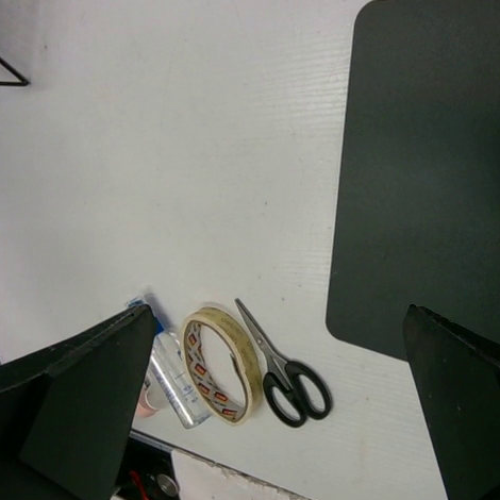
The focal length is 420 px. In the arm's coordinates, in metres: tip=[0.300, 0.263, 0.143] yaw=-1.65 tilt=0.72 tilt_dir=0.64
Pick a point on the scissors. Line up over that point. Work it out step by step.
Scissors: at (283, 377)
Where the gripper would land: (390, 222)
Error right in the image ≈ -0.076 m
Error up in the image ≈ -0.139 m
Image right, in the arm's axes = (cos(yaw), sin(yaw)) = (cos(-1.65), sin(-1.65)) = (-0.079, -0.997)
Image up, in the arm's axes = (-sin(yaw), cos(yaw)) = (0.997, -0.079)
Move = error right * image right + error up * image up = -0.076 * (-0.079, -0.997) + (-0.139) * (0.997, -0.079) = (-0.133, 0.087) m
New position = tip + move = (0.300, 0.263) + (-0.133, 0.087) = (0.167, 0.350) m
Distance to move = sqrt((-0.133)^2 + 0.087^2) = 0.159 m
Lined up to begin with (within 0.02 m)? 0.159 >= 0.02, so no
